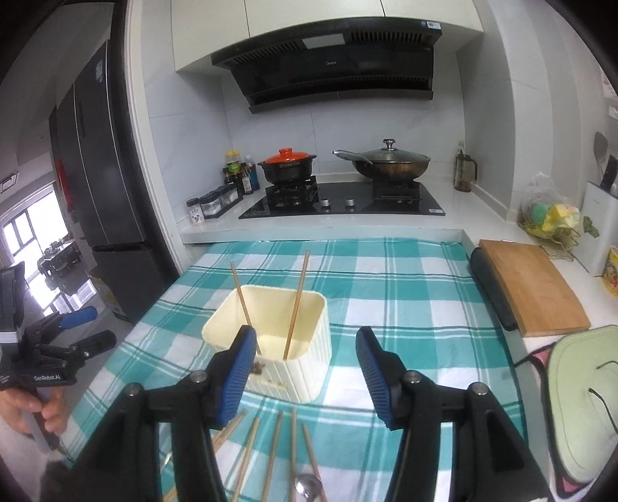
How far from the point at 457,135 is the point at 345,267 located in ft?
3.146

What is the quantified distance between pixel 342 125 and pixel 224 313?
1066mm

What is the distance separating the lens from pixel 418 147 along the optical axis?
3.184 ft

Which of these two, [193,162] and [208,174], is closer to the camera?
[193,162]

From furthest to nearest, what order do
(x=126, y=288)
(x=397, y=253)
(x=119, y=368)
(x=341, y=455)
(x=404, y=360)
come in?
1. (x=126, y=288)
2. (x=397, y=253)
3. (x=119, y=368)
4. (x=404, y=360)
5. (x=341, y=455)

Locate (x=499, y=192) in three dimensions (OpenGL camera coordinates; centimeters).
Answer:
(72.5, 27.8, -63.1)

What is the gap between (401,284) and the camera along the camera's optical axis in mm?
518

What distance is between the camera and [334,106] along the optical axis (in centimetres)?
96.7

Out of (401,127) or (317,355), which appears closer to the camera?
(317,355)

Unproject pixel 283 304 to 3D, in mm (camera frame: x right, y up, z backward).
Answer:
(-34, -60, -381)

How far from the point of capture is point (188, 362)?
16.05 inches

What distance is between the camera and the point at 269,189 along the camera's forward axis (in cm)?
95.8

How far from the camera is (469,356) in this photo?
0.320 meters

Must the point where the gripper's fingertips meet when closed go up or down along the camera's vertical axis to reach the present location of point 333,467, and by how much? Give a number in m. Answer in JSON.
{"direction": "down", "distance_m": 0.227}

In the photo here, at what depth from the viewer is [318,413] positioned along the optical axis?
0.303 meters

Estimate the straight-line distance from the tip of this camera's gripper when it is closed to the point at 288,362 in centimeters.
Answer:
14.6

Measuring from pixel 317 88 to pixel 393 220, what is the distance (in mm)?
730

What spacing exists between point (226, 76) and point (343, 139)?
0.767 m

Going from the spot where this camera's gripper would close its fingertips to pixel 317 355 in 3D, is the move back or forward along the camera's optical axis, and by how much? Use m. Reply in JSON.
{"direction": "forward", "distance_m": 0.170}

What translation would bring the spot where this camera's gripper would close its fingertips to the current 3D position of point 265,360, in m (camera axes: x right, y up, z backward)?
(-0.048, -0.075, -0.135)

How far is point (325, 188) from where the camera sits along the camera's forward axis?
41.88 inches

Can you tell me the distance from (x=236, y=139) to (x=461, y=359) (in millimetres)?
1394

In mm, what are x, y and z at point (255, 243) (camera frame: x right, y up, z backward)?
(-168, 82, -798)

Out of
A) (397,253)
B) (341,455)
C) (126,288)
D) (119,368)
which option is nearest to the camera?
(341,455)

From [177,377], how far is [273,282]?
13.02 inches

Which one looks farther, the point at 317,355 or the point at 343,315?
the point at 343,315

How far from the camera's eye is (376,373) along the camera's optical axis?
3.49 inches
